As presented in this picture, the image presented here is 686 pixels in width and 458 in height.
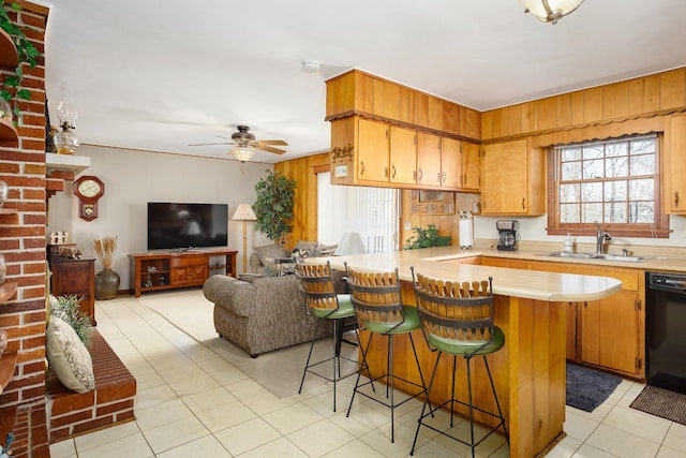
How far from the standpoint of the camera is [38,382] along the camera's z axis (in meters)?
2.21

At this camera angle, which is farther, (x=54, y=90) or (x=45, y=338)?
(x=54, y=90)

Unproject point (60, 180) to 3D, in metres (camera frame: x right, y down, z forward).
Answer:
(-1.78, -0.30, 2.52)

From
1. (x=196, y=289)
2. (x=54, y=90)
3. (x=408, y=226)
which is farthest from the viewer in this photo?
(x=196, y=289)

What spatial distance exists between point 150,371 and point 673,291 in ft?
13.7

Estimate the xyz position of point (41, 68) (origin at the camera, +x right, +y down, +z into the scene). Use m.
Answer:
(-1.66, -0.88, 2.20)

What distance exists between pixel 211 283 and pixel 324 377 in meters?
1.62

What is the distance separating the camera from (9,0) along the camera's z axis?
2.13 m

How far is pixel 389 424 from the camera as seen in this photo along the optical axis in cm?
254

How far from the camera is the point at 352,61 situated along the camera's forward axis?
3088 millimetres

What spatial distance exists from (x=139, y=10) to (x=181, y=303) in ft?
15.5

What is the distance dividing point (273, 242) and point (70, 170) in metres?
5.96

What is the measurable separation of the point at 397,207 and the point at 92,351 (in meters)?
4.11

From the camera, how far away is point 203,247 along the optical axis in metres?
7.64

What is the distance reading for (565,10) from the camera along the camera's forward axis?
172 centimetres

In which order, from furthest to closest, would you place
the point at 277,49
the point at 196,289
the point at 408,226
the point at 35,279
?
1. the point at 196,289
2. the point at 408,226
3. the point at 277,49
4. the point at 35,279

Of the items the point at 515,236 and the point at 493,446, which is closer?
the point at 493,446

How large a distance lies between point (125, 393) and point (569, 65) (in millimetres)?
4033

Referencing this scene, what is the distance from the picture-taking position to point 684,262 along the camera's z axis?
3.20 meters

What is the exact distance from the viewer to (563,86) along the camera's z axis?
3703mm

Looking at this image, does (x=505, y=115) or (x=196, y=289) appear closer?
(x=505, y=115)

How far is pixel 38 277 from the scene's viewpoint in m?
2.19

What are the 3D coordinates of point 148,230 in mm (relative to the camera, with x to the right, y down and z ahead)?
(-3422, 19, 7039)
